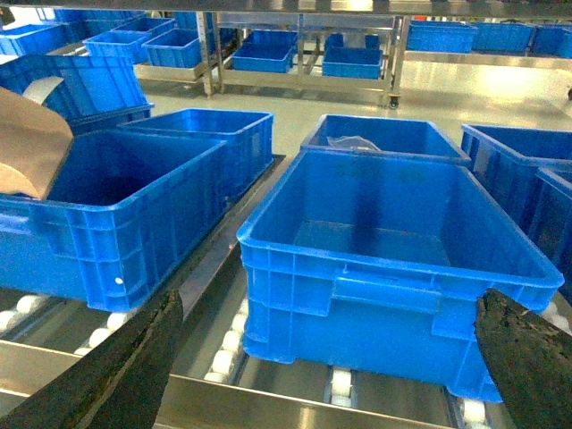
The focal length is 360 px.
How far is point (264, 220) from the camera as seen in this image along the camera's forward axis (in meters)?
0.450

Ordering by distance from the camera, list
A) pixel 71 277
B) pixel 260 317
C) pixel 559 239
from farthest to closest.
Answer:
pixel 559 239, pixel 71 277, pixel 260 317

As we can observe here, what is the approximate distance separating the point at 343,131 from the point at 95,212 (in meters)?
0.827

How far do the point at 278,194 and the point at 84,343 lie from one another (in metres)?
0.337

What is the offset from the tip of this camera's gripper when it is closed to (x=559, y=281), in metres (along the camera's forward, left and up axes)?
(0.231, -0.241, -0.033)

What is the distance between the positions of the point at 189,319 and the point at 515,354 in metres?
0.470

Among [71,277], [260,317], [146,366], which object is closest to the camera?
[146,366]

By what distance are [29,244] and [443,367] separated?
55.8cm

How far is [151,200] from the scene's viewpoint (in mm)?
517

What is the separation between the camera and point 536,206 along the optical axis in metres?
0.694

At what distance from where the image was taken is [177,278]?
2.032 ft

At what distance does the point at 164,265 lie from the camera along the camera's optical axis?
58.1 cm

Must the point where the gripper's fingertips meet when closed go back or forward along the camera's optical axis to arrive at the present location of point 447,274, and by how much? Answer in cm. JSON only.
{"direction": "forward", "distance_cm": 23.3}

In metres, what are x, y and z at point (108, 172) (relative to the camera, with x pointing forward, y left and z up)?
(0.853, 0.443, 0.117)

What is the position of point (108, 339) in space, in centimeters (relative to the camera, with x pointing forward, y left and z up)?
(7.5, 3.9, -2.5)

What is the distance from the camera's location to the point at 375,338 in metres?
0.396

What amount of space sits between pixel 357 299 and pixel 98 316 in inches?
15.91

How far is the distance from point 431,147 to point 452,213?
14.98 inches

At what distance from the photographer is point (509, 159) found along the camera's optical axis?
0.773 meters

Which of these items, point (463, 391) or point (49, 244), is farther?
point (49, 244)

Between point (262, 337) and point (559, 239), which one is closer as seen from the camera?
point (262, 337)

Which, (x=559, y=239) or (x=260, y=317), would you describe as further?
(x=559, y=239)

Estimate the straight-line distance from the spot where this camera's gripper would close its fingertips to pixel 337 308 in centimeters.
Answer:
29.6

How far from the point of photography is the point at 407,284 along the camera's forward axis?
34.7cm

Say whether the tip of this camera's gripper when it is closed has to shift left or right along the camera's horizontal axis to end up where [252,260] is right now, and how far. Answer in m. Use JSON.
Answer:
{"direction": "left", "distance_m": 0.052}

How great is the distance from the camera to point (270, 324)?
1.362 ft

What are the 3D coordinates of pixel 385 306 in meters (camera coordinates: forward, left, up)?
(0.372, -0.097, -0.088)
